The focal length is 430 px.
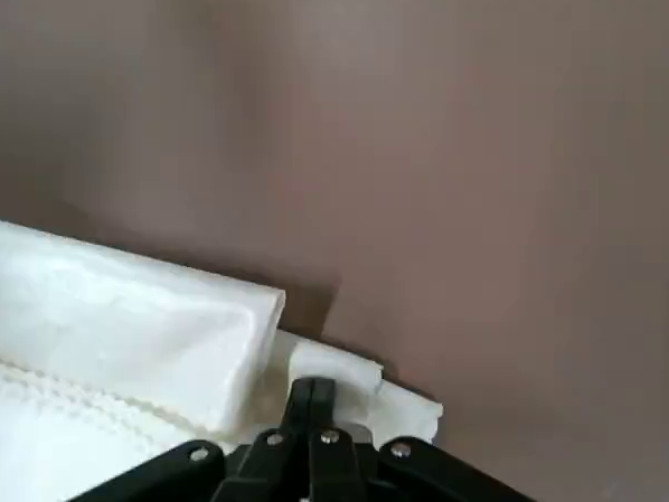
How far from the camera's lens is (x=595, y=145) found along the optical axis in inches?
6.31

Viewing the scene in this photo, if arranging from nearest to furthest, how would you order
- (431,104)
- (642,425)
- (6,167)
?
(642,425)
(431,104)
(6,167)

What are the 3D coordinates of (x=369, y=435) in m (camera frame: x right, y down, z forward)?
(0.012, 0.062, 0.146)

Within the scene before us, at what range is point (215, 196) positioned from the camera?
179 millimetres

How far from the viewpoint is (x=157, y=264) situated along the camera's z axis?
15.3 centimetres

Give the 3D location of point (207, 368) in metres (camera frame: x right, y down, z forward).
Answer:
(-0.044, 0.040, 0.149)

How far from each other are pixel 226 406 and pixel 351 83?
134 mm

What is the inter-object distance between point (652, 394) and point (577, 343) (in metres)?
0.028

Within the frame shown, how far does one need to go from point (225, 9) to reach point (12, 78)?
0.107 metres

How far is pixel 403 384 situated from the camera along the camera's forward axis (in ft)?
0.511

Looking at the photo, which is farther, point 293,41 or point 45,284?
point 293,41

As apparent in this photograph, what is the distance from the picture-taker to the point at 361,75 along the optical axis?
17.9 centimetres

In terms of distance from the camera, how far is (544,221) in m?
0.158

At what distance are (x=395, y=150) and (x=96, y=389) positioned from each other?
14.5 cm

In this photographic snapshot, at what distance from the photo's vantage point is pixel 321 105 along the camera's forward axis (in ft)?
0.589

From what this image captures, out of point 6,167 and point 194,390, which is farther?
point 6,167

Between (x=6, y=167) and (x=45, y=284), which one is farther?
(x=6, y=167)

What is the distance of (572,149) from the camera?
16.1 cm

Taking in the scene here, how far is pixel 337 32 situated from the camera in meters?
0.185

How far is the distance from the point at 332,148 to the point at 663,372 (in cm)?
14.3

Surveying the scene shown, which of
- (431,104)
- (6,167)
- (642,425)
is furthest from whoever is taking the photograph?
(6,167)

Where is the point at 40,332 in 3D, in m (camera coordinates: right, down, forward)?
(-0.111, 0.031, 0.164)

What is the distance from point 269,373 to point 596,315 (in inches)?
4.64
